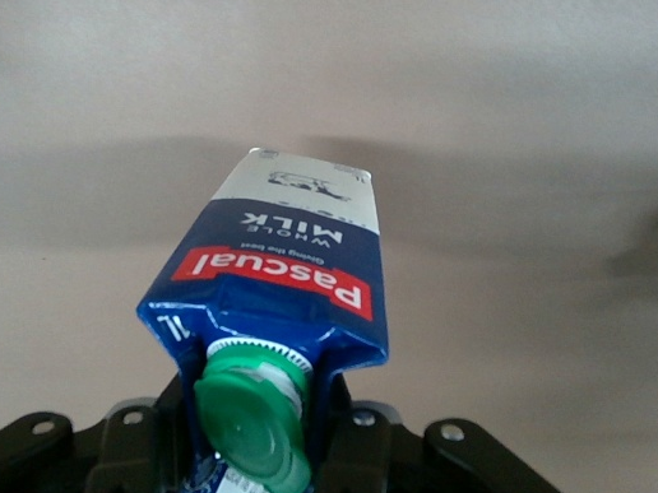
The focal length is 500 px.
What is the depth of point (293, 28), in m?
0.373
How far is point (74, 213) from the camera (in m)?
0.427
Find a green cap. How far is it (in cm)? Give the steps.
Position in the image: (251, 389)
Edge pixels: (249, 344), (253, 480)
Span in the image = √((253 − 249)² + (480 − 344)²) = 136 px
Real span ≈ 3.4 cm
Distance = focal length × real span / span in the image = 500 × 3.4 / 136 = 12.5 cm
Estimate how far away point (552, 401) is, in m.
0.471
